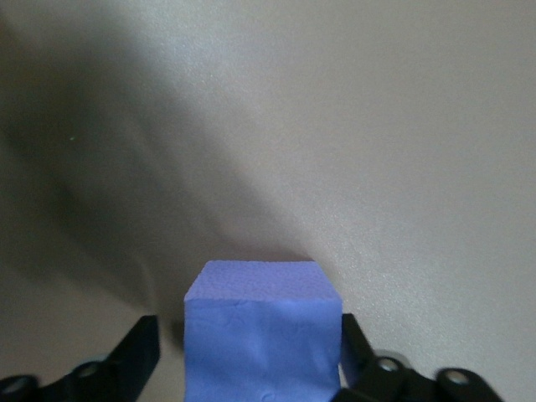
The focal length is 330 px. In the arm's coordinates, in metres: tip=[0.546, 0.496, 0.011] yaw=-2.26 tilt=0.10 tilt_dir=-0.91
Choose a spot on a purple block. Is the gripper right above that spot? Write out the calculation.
Purple block: at (261, 336)
Going straight down, the gripper lands at: (248, 320)
Error right in the image ≈ 0.006 m
Error up in the image ≈ 0.011 m, after correcting for the viewing angle (in raw pixels, the point is below the landing spot)
Image right, in the arm's axes = (cos(yaw), sin(yaw)) = (cos(-2.26), sin(-2.26)) = (-0.636, -0.772)
Image up, in the arm's axes = (-sin(yaw), cos(yaw)) = (0.772, -0.636)
Move = error right × image right + error up × image up = 0.006 × (-0.636, -0.772) + 0.011 × (0.772, -0.636) = (0.005, -0.012) m
New position = tip + move = (0.546, 0.496) + (0.005, -0.012) = (0.551, 0.484) m
Length of the move = √(0.005² + (-0.012)²) = 0.013 m
Lined up (within 0.02 m)? 0.013 < 0.02, so yes
